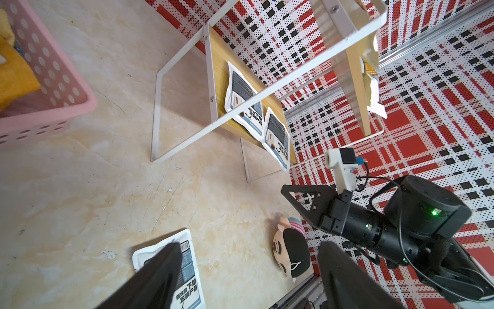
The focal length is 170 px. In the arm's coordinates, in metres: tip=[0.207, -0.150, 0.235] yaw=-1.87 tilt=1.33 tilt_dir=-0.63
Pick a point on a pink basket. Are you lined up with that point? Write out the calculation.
Pink basket: pixel (62, 87)
Going straight down, the gripper lands at: (92, 279)
Offset right in the image ≈ -0.127 m
Offset up in the image ≈ 0.158 m
Image right, in the arm's axes = (cos(yaw), sin(yaw)) = (cos(-1.87), sin(-1.87)) = (-0.295, -0.956)
Image up, in the arm's axes = (-sin(yaw), cos(yaw)) = (0.956, -0.295)
Move = offset right × image right + offset up × image up = -0.127 × (-0.295, -0.956) + 0.158 × (0.956, -0.295) = (0.189, 0.075) m
New position = tip + move = (0.207, -0.150) + (0.189, 0.075) = (0.396, -0.075) m
Distance to move = √(0.189² + 0.075²) = 0.203 m
Lined up (within 0.02 m)? 0.203 ≥ 0.02, so no
